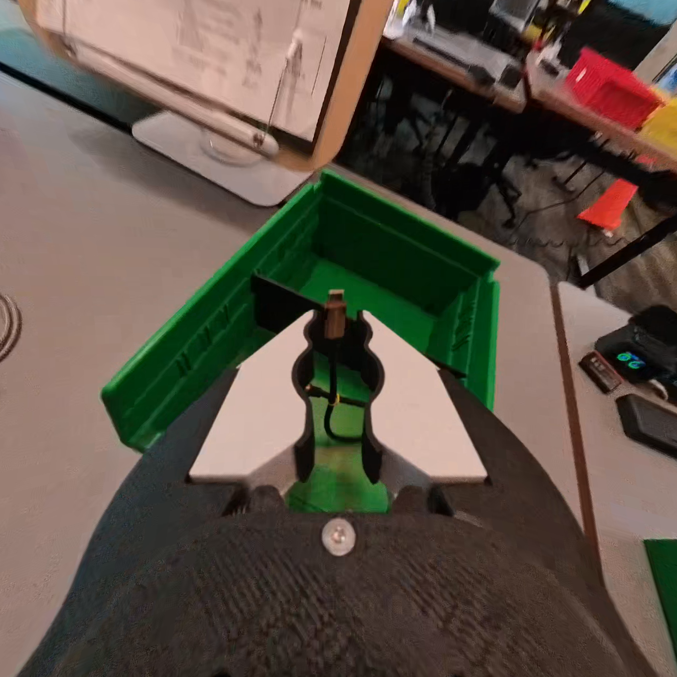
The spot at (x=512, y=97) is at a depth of 113.7 cm.
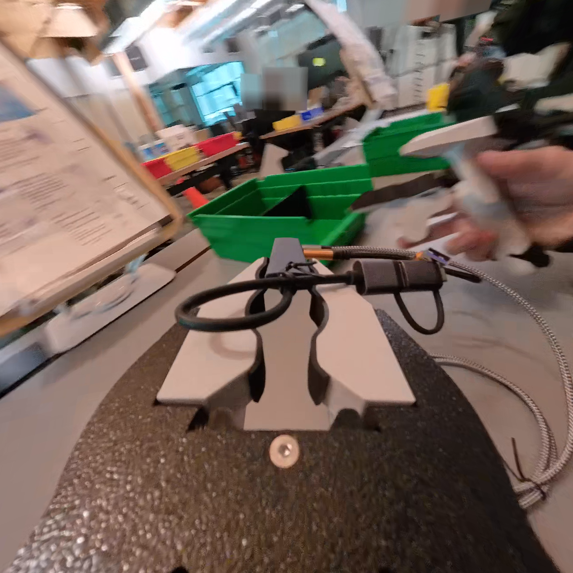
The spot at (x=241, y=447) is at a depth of 5.1 cm.
